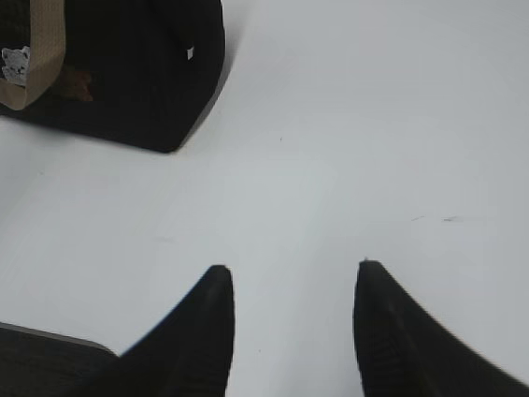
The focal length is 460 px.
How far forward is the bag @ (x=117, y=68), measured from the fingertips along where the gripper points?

Projected onto the approach axis, the distance from the fingertips to the bag @ (x=117, y=68) comes to 10.3in.

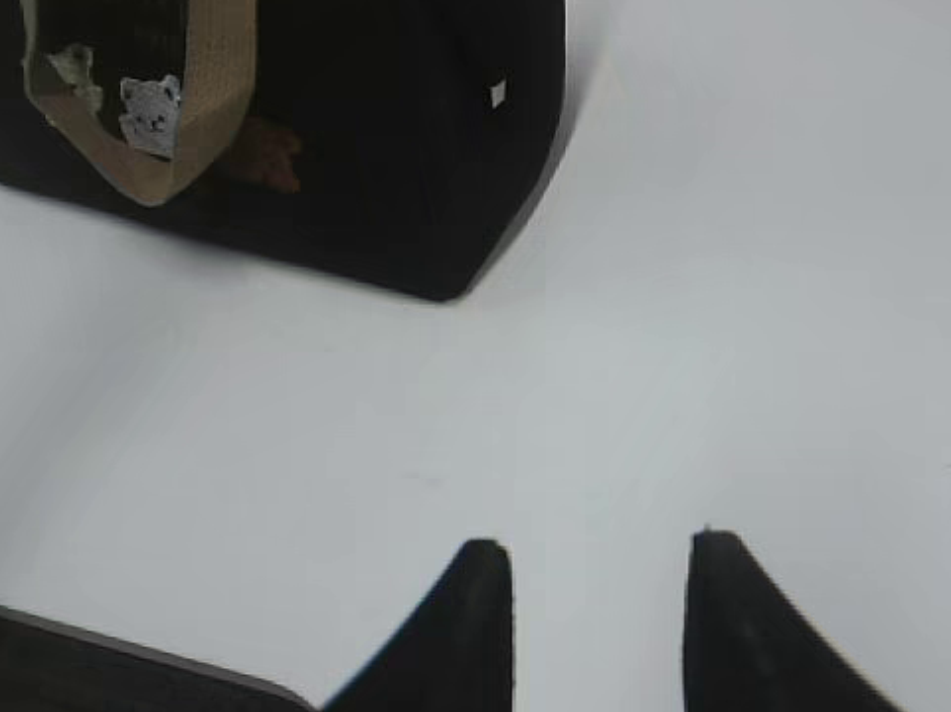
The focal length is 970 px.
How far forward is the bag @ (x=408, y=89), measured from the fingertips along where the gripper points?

Projected onto the approach axis, the distance from the fingertips to the bag @ (x=408, y=89) comes to 9.6in.

